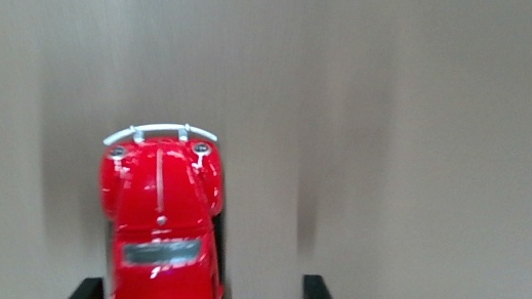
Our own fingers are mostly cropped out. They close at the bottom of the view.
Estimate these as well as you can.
You're trying to reach the red beetle toy. Move left or right?
A. right
B. left
=> B
In this wrist-cam shot, should you move up or down to point straight at the red beetle toy?
A. up
B. down
=> A
